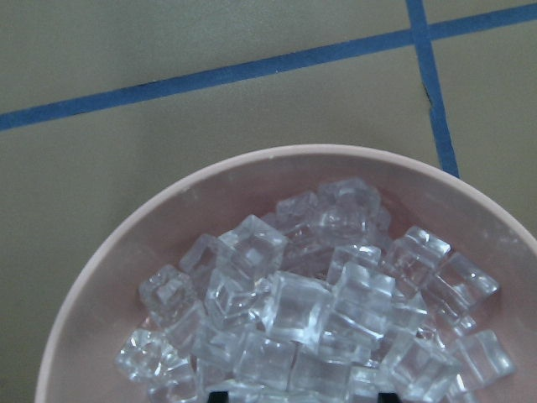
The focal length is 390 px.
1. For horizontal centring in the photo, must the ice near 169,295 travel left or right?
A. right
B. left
A
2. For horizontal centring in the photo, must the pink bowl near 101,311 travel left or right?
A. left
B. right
B
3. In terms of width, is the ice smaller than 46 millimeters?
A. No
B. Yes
B
